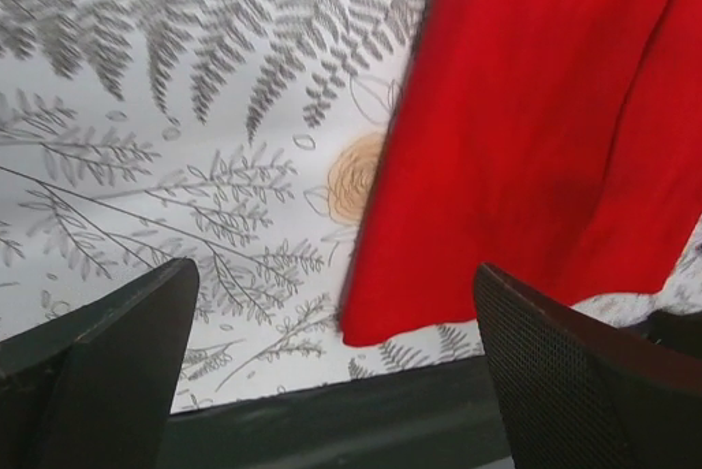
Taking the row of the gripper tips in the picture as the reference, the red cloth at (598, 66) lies above it.
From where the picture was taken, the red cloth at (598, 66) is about 227 millimeters away.
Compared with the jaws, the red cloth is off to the right.
